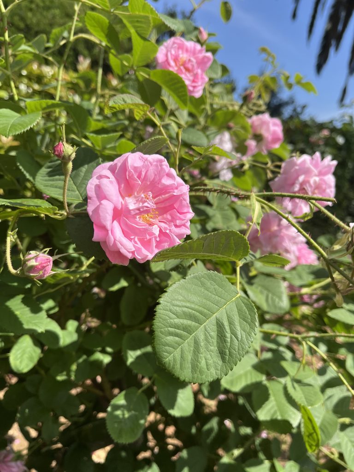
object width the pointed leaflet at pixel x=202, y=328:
2.2 inches
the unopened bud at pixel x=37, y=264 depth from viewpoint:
10.9 inches
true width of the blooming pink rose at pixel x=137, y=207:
2.7 inches
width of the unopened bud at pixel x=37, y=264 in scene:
0.7 inches
